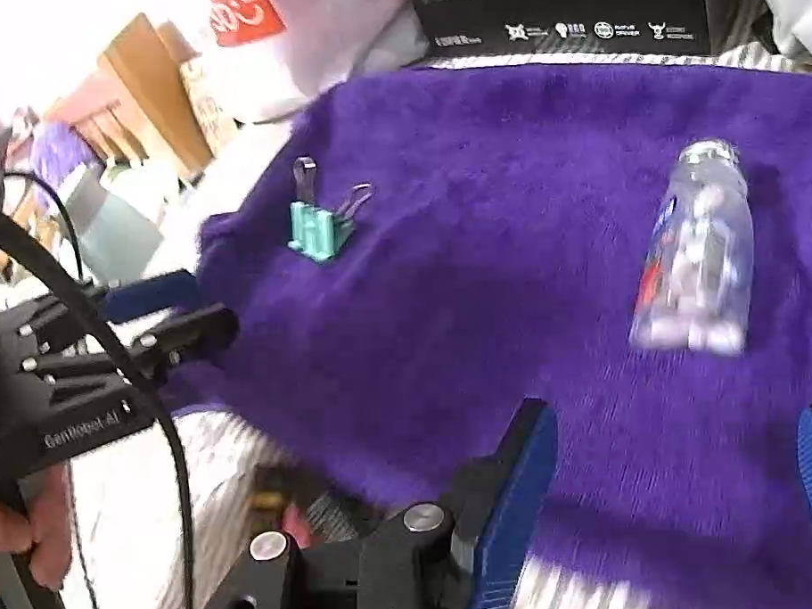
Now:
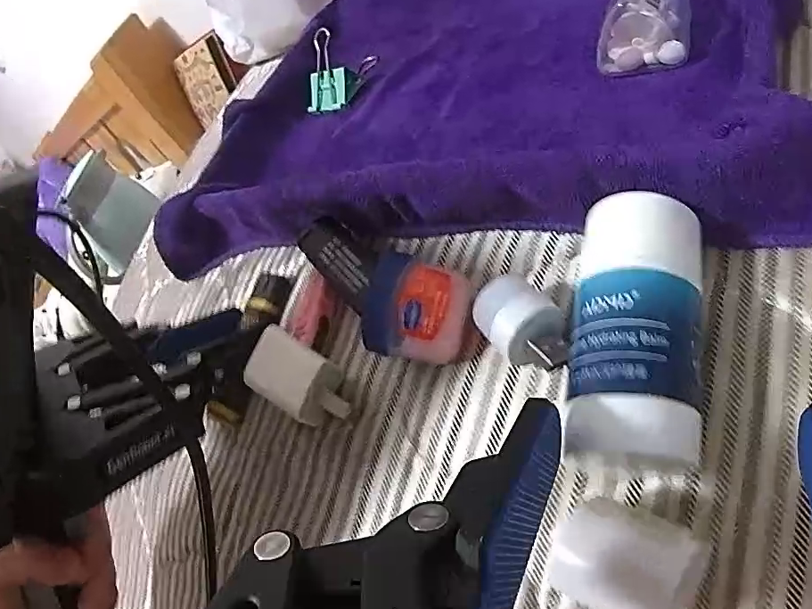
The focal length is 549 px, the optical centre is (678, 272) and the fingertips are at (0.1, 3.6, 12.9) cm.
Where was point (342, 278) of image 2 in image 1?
[330, 536]
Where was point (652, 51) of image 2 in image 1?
[700, 329]
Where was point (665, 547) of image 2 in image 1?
out of view
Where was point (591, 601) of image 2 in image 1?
out of view
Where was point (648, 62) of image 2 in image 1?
[694, 345]
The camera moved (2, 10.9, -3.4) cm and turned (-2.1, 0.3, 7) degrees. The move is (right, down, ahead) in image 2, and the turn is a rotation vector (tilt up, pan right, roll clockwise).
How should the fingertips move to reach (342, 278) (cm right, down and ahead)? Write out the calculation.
Match in image 1: (330, 536)
Lens distortion: too large to triangulate
Depth by eye ~ 18.9 cm
Right of the camera ~ -13.3 cm
Down from the camera ~ 0.2 cm
Offset = (right, down, depth) - fingertips = (-13.3, 0.2, 18.9) - (0.1, 3.6, 12.9) = (-13.4, -3.4, 6.0) cm
Between the fingers? no
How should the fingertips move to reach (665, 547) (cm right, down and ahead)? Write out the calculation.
Match in image 1: out of view, so can't triangulate
Depth by eye ~ 11.1 cm
Right of the camera ~ -0.3 cm
Down from the camera ~ 6.1 cm
Offset = (right, down, depth) - fingertips = (-0.3, 6.1, 11.1) - (0.1, 3.6, 12.9) = (-0.4, 2.5, -1.8) cm
Between the fingers? no
